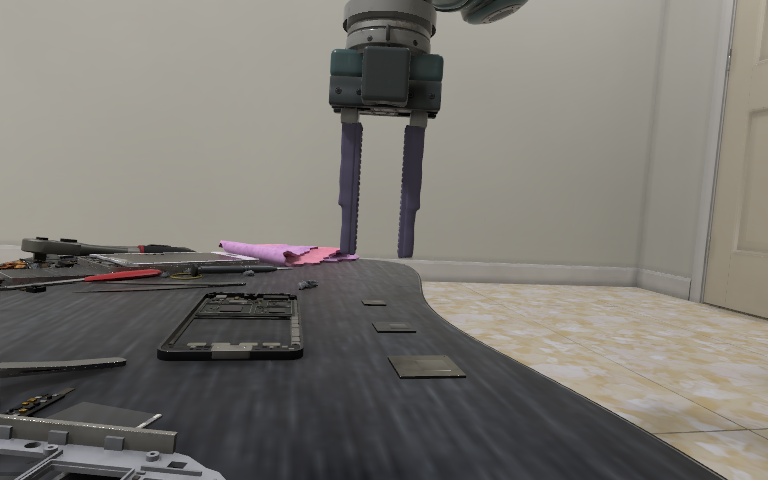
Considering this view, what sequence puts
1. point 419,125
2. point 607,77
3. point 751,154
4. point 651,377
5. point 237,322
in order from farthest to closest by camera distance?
point 607,77 → point 751,154 → point 651,377 → point 419,125 → point 237,322

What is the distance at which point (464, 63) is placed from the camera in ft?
7.268

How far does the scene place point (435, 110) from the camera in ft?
1.134

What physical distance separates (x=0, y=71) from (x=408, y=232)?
2.225m

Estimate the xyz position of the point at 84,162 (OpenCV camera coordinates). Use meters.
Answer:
(-1.221, -0.316, 1.941)

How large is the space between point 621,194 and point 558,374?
1688 millimetres

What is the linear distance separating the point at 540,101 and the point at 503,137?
25.8 cm

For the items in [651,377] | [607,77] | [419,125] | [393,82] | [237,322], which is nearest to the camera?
[237,322]

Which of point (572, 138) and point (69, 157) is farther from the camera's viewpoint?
point (572, 138)

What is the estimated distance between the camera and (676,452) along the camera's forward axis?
159 mm

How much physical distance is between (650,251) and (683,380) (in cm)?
152.4

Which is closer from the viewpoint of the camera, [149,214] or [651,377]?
[651,377]

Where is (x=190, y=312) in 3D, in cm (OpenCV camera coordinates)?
(-11.7, 4.4, 28.7)

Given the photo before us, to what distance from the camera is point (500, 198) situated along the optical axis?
7.574ft

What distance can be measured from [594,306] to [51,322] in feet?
6.326

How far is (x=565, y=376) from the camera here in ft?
3.453

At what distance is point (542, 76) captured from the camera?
229.6 centimetres

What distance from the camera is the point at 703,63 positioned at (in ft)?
7.056

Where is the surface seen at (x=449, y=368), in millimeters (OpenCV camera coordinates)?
(31, 60, 223)

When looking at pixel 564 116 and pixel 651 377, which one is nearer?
pixel 651 377

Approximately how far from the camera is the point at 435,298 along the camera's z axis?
1855 millimetres

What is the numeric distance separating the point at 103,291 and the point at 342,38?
1.981m

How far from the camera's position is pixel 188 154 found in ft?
6.614
